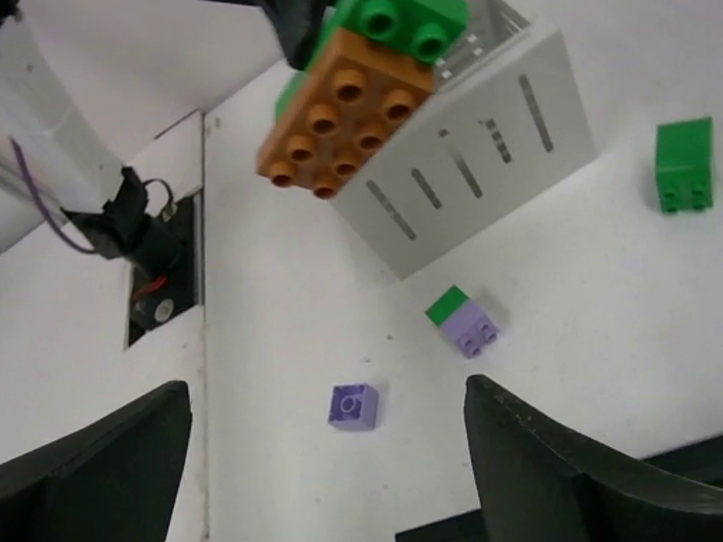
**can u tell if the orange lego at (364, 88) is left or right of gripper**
The orange lego at (364, 88)? right.

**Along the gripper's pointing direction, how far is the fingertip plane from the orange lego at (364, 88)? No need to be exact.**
6 centimeters forward.

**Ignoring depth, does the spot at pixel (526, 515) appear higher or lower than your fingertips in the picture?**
In the picture, the spot at pixel (526, 515) appears lower than the fingertips.

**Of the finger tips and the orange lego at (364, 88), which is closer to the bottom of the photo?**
The finger tips are nearer the bottom of the photo than the orange lego at (364, 88).

